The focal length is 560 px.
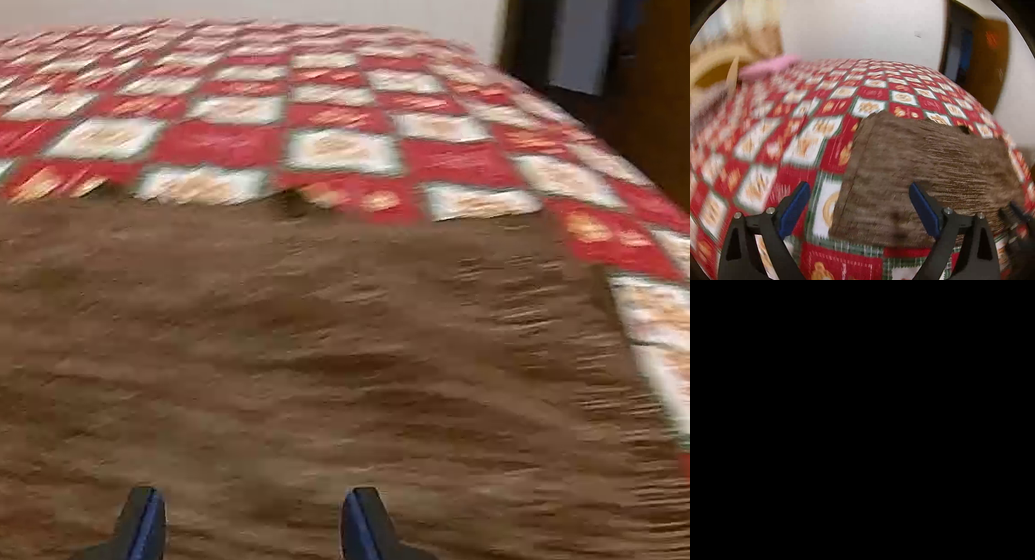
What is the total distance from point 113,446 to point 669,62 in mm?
2668

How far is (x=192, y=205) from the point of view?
321mm

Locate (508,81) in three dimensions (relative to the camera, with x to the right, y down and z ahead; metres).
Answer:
(0.263, -0.315, 0.813)

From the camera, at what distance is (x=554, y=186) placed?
422 millimetres

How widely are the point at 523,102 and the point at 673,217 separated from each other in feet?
1.011

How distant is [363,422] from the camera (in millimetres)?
184

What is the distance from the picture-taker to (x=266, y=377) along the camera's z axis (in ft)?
0.644

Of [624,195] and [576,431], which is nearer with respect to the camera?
[576,431]

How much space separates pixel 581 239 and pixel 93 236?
298 mm

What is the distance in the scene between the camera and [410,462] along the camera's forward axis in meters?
0.171

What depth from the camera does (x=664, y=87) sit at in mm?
2119

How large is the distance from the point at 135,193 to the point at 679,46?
2.500 metres

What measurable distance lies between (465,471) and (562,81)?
421.5cm

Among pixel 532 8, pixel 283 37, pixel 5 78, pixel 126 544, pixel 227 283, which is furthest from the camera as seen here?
pixel 532 8

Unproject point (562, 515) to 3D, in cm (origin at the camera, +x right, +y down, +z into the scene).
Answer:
(7.2, 7.1, 15.6)

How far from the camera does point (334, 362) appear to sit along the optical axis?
207 mm

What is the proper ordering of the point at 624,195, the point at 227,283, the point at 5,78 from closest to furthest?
1. the point at 227,283
2. the point at 624,195
3. the point at 5,78

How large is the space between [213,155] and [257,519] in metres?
0.309

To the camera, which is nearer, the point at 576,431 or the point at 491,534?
the point at 491,534

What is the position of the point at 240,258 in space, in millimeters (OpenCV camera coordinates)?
(-48, -10, 256)

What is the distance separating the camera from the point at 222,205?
328mm

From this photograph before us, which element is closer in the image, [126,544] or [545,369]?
[126,544]

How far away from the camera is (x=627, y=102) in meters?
2.403
